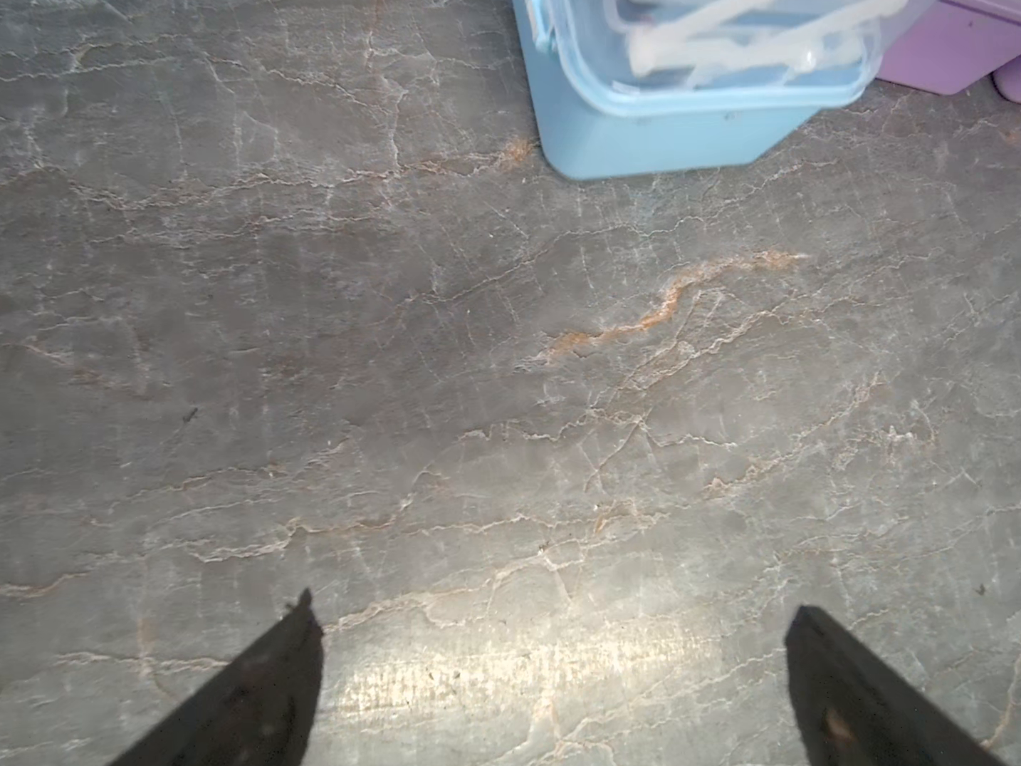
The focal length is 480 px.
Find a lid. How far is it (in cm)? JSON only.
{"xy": [677, 28], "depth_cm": 16.1}
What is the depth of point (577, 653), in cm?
23.0
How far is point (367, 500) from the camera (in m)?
0.216
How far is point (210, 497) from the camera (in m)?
0.202
